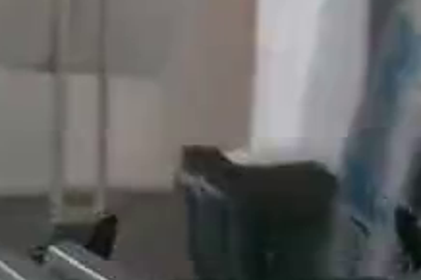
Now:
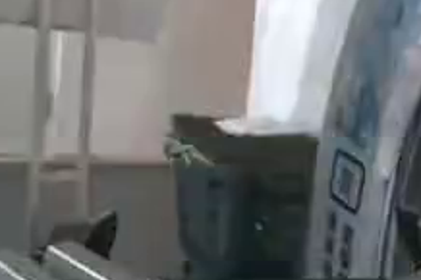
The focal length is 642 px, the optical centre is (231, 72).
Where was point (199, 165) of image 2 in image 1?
[210, 196]
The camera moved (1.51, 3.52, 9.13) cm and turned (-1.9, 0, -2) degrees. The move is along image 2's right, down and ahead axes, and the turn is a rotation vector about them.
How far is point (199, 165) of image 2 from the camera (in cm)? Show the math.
In image 1: (210, 196)
Lens distortion: small
Corrected for the turn = (210, 196) rotated by (1.9, 0, 2) degrees = (206, 173)
Parallax in y = 173 - 165 = 8 px, too small to triangulate
Depth by eye ≈ 148.0 cm
